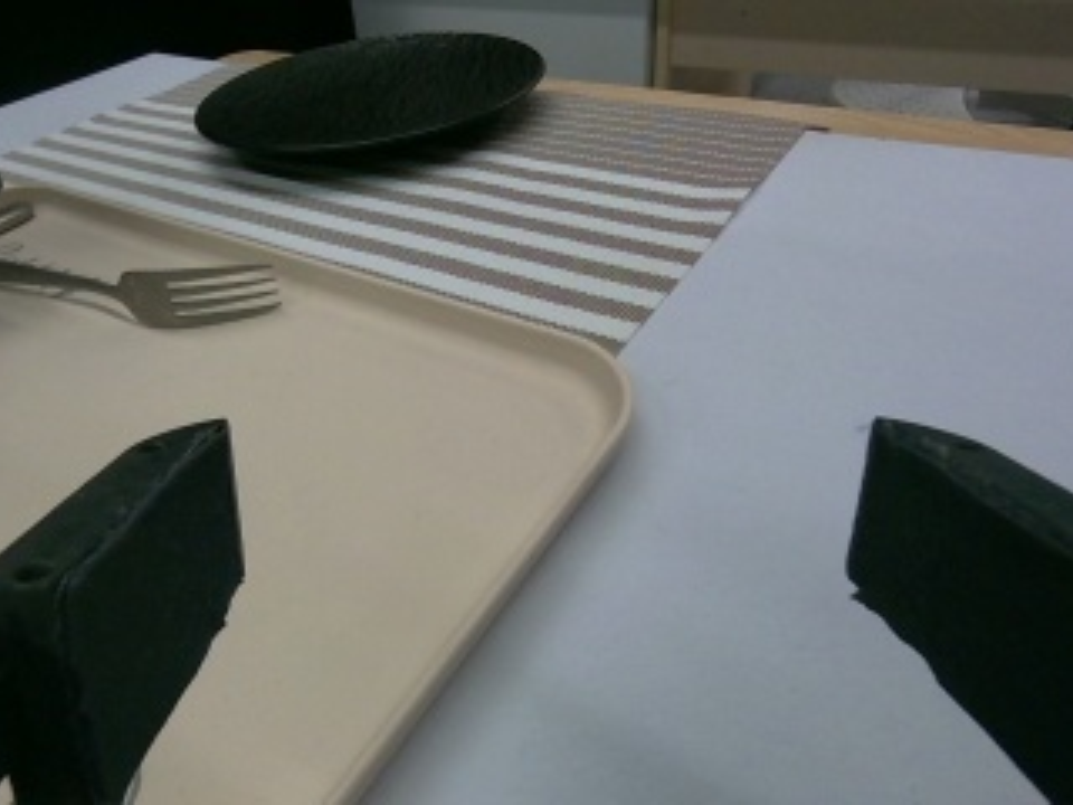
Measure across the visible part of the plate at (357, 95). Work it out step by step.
Actual span ≈ 20.2 cm
Edge pixels: (200, 128), (542, 59)
Span in the image = √((542 − 200)² + (128 − 59)²) = 349 px
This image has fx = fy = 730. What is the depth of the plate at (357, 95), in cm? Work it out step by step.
Depth = focal length × actual span ÷ span in the image = 730 × 20.2 ÷ 349 = 42.3 cm
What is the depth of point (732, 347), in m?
0.242
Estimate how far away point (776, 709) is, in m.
0.149
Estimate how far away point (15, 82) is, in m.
0.977
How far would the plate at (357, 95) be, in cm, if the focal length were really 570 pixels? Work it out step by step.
Depth = focal length × actual span ÷ span in the image = 570 × 20.2 ÷ 349 = 33.0 cm
